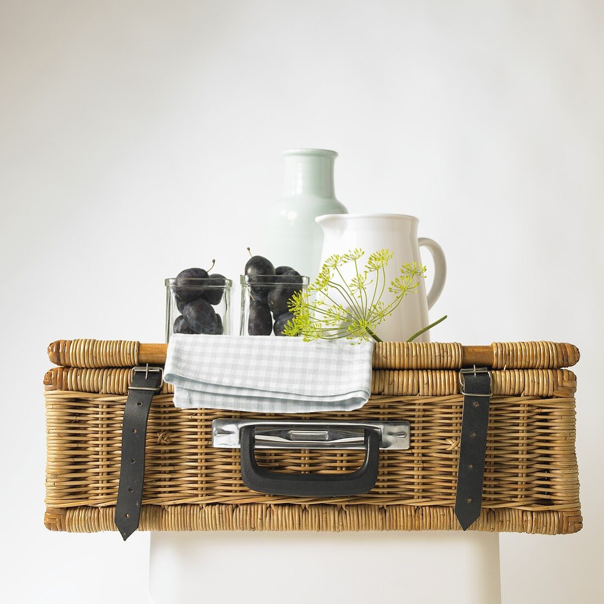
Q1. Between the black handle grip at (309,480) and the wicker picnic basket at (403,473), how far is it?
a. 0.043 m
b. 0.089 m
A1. b

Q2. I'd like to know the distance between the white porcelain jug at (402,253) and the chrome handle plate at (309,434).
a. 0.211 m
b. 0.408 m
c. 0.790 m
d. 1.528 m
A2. a

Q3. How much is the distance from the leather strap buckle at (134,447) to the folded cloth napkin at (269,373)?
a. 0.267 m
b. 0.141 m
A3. b

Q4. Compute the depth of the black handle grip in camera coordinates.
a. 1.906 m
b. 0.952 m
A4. b

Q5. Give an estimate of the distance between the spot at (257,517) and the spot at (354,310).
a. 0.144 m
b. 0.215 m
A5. b

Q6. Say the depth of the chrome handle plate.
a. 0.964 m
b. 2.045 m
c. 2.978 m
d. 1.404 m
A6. a

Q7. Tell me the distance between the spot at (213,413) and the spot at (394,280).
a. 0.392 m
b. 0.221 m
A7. b

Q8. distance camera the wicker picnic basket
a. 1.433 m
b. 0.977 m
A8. b

